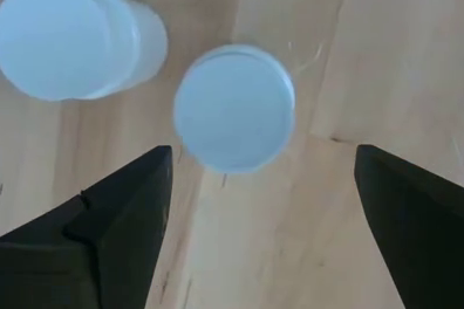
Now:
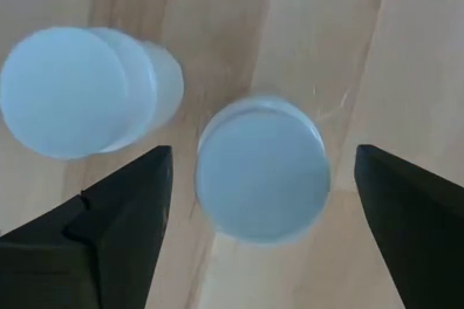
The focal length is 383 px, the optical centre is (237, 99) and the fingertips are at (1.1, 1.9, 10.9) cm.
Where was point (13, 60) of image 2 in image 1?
[5, 11]
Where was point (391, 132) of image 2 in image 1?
[363, 84]
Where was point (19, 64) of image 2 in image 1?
[10, 14]
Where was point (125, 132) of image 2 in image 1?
[110, 77]
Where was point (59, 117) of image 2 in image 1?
[50, 63]
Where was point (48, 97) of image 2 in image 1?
[39, 45]
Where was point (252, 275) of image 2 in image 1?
[237, 215]
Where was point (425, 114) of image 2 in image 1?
[394, 65]
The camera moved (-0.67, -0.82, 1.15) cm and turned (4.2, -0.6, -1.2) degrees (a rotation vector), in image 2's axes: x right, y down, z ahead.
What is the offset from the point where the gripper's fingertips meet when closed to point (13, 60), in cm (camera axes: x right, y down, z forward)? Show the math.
Same point in image 1: (5, 11)
Lens distortion: small
With the camera's turn undone = (5, 11) rotated by (-4.2, 0.6, 1.2) degrees = (15, 36)
Disparity in y = 36 − 60 = -24 px
Pixels from centre = 36 − 99 = -63 px
Depth = (focal length × move down − pixels from centre × move ahead) ÷ disparity = (383 × (-0.82) − (-63) × 1.15) ÷ (-24) = (-314.06 − (-72.45)) ÷ (-24) = -241.61 ÷ (-24) = 10.1 cm
Right of the camera = (x − centre x) × depth ÷ focal length = (13 − 237) × 10.1 ÷ 383 = -5.9 cm
Down from the camera = (y − centre y) × depth ÷ focal length = (60 − 99) × 10.1 ÷ 383 = -1.0 cm
From the fingertips = (right, down, depth) − fingertips = (-5.9, -1.0, 10.1) − (1.1, 1.9, 10.9) = (-7.0, -2.9, -0.8) cm
Between the fingers? no
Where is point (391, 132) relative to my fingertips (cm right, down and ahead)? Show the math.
Same point in image 1: (363, 84)
Lens distortion: small
With the camera's turn undone = (363, 84) rotated by (-4.2, 0.6, 1.2) degrees = (367, 115)
Disparity in x = 367 − 391 = -24 px
Pixels from centre = 367 − 237 = 130 px
Depth = (focal length × move right − pixels from centre × move ahead) ÷ disparity = (383 × (-0.67) − 130 × 1.15) ÷ (-24) = (-256.61 − 149.5) ÷ (-24) = -406.11 ÷ (-24) = 16.9 cm
Right of the camera = (x − centre x) × depth ÷ focal length = (391 − 237) × 16.9 ÷ 383 = 6.8 cm
Down from the camera = (y − centre y) × depth ÷ focal length = (132 − 99) × 16.9 ÷ 383 = 1.5 cm
From the fingertips = (right, down, depth) − fingertips = (6.8, 1.5, 16.9) − (1.1, 1.9, 10.9) = (5.7, -0.4, 6.0) cm
Between the fingers? no
